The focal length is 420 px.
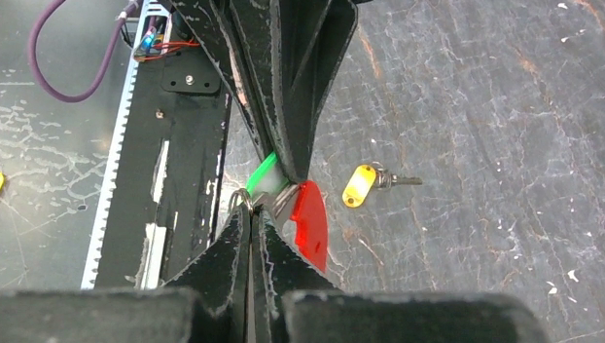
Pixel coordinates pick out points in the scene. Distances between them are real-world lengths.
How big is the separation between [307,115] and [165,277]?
12.13 inches

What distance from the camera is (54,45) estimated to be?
19.45 inches

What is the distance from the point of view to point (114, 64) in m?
0.49

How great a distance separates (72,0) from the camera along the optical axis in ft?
1.69

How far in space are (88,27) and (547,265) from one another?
0.58 metres

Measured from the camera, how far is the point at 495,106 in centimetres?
48.5

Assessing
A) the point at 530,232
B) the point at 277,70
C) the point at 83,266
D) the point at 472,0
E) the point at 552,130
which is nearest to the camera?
the point at 277,70

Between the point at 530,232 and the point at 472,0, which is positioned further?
the point at 472,0

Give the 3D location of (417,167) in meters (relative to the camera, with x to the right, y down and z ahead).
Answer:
(0.120, -0.005, 0.461)

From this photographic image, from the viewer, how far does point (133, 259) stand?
0.42 metres

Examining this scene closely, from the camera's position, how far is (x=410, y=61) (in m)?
0.50

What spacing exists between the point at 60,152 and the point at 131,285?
176 mm

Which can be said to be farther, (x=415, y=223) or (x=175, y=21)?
(x=175, y=21)

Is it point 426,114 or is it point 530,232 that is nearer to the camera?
point 530,232

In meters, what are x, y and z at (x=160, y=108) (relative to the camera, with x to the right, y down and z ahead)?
(-0.165, -0.072, 0.469)

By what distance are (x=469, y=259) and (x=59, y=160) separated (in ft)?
1.47

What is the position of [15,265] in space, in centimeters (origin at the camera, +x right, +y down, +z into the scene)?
(-30.2, 9.9, 41.0)

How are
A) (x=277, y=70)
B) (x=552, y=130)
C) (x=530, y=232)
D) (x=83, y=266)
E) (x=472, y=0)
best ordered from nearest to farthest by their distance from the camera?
(x=277, y=70)
(x=83, y=266)
(x=530, y=232)
(x=552, y=130)
(x=472, y=0)

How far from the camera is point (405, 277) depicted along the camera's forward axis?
1.395 ft

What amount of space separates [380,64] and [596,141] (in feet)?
0.78

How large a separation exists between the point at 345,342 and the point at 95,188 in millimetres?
468

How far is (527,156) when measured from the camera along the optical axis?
1.537 feet

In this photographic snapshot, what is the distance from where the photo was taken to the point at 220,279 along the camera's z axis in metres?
0.08
